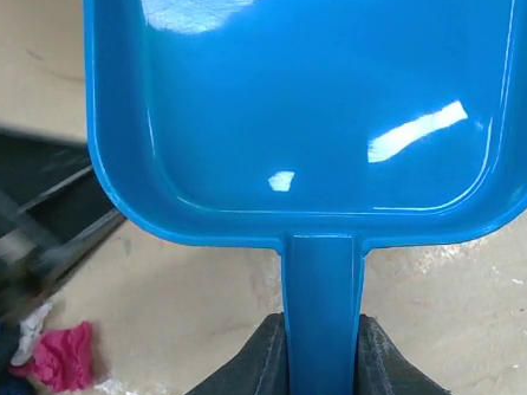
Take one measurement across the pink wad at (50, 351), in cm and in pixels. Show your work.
Real span ≈ 4.4 cm
Edges: (50, 331), (51, 388)
Span in the image = √((51 − 50)² + (388 − 331)²) = 57 px
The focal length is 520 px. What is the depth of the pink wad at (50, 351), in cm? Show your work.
Depth = focal length × real span ÷ span in the image = 520 × 4.4 ÷ 57 = 40.1 cm
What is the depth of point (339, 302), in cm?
12.5
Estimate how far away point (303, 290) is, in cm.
12.5
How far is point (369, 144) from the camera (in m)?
0.14
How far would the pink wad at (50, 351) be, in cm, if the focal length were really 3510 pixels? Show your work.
Depth = focal length × real span ÷ span in the image = 3510 × 4.4 ÷ 57 = 270.9 cm
